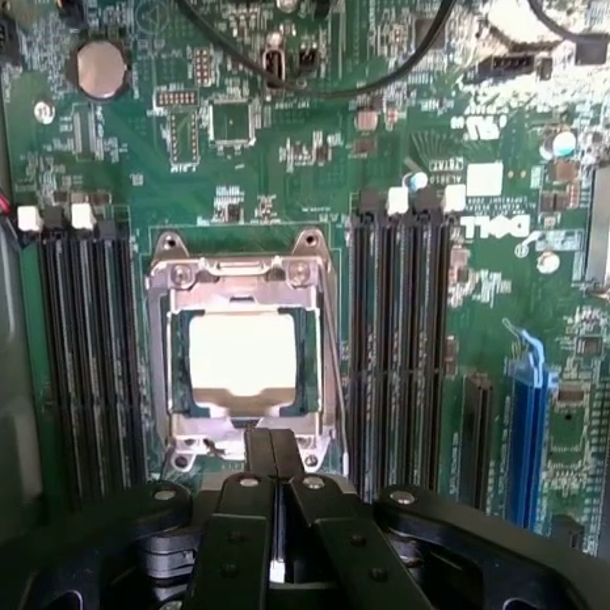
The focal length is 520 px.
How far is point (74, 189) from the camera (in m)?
0.208
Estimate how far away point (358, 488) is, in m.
0.222
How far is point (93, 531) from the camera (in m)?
0.090
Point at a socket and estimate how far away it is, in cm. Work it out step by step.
Position in the image: (169, 286)
Edge pixels: (151, 363), (337, 350)
Size in pixels = √((337 - 151)² + (363 - 350)²) = 186 px
Physical size ≈ 7.7 cm
Depth = focal length × physical size / size in pixels = 520 × 7.7 / 186 = 21.5 cm
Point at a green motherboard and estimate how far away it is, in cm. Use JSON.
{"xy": [257, 163], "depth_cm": 20.2}
